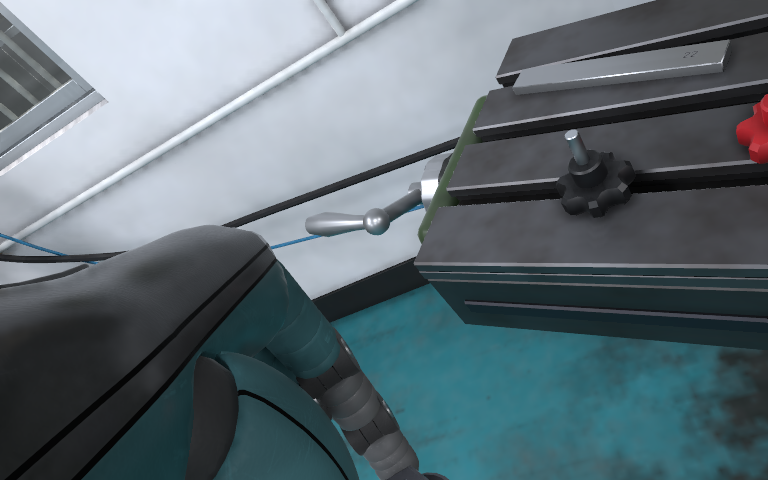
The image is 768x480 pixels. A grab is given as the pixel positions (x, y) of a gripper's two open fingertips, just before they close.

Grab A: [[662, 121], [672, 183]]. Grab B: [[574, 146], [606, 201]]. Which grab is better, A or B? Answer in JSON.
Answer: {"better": "B", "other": "misses"}

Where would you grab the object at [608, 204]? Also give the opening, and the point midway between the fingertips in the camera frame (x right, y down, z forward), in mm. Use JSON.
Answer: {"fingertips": [[549, 194], [622, 143]], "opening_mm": 51, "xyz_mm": [120, -42, 348]}

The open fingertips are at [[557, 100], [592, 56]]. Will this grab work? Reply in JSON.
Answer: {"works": true}

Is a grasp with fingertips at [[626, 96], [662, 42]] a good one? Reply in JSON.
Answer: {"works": true}

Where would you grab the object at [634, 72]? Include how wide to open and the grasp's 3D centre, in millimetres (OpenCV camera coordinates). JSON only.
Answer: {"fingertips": [[601, 94], [621, 52]], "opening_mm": 44, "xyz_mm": [163, -119, 419]}

